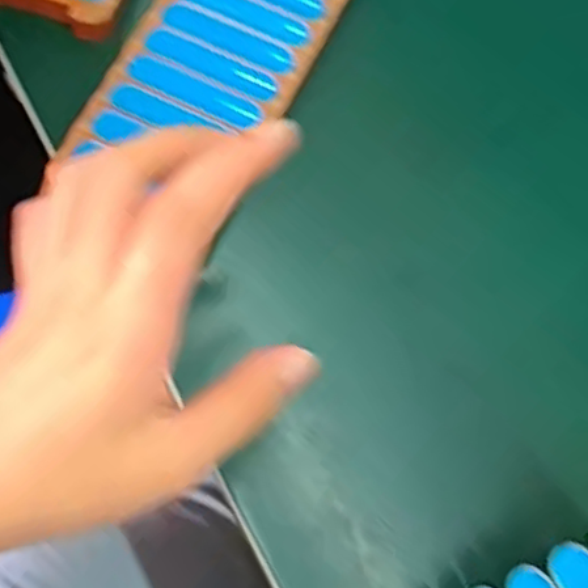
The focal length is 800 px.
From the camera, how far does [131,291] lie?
224 mm

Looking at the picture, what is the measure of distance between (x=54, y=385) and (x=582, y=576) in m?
0.167

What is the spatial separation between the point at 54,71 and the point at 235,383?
270mm

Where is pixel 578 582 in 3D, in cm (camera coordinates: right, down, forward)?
(8.4, 8.6, 25.0)

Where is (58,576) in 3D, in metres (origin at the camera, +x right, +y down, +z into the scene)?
(-0.145, 0.174, 0.474)

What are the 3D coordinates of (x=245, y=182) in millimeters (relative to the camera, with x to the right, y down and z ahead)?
(-14, -31, 225)

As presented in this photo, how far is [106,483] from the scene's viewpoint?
0.233 metres

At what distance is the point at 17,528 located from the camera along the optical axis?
233mm

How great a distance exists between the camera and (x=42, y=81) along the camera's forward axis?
0.435 m

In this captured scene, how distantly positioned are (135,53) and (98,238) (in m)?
0.144

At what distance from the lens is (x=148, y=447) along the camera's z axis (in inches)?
9.21

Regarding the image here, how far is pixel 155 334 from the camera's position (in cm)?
22.7

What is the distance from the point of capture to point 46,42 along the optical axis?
1.390ft

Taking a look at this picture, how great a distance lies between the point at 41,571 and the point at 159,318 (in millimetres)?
320

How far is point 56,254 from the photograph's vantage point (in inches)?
9.67

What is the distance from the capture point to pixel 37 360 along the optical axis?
9.25 inches
